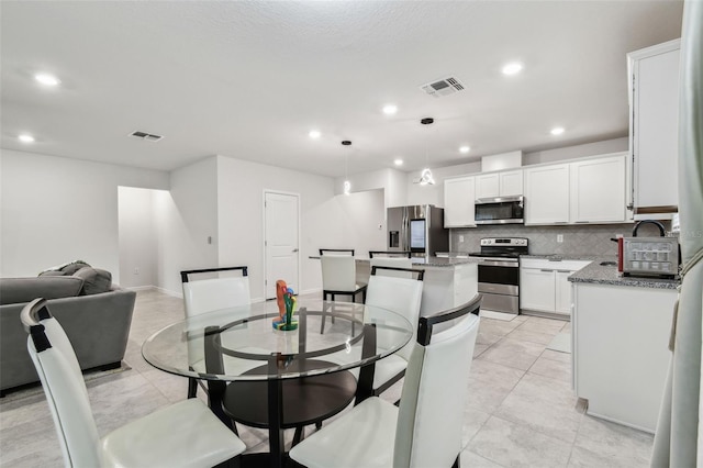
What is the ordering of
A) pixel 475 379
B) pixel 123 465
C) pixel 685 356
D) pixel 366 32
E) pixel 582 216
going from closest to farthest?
1. pixel 685 356
2. pixel 123 465
3. pixel 366 32
4. pixel 475 379
5. pixel 582 216

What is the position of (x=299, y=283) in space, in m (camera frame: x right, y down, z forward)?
(-1.06, 1.02, 6.37)

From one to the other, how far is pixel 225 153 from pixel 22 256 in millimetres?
3463

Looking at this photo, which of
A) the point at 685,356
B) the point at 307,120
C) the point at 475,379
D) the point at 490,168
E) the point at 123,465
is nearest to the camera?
the point at 685,356

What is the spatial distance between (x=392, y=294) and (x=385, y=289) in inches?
3.0

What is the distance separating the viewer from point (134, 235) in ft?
23.4

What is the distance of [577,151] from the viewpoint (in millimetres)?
4750

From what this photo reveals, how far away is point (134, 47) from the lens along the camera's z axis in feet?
7.34

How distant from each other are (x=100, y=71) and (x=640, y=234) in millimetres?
6524

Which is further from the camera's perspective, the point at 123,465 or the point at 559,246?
the point at 559,246

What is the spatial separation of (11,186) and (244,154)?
347 cm

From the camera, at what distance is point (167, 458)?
1.08 m

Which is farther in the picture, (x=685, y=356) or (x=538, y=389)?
(x=538, y=389)

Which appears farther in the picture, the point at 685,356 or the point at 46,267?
the point at 46,267

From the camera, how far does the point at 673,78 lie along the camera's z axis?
1873mm

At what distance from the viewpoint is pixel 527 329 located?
3941 millimetres

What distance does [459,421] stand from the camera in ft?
3.49

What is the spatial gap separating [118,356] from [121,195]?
5.48 m

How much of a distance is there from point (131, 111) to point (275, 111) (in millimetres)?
1536

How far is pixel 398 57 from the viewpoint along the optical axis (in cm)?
238

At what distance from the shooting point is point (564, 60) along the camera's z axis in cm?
244

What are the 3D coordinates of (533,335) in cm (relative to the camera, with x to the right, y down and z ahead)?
(214, 120, 368)

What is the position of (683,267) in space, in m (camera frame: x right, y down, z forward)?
(0.65, 0.07, 0.61)
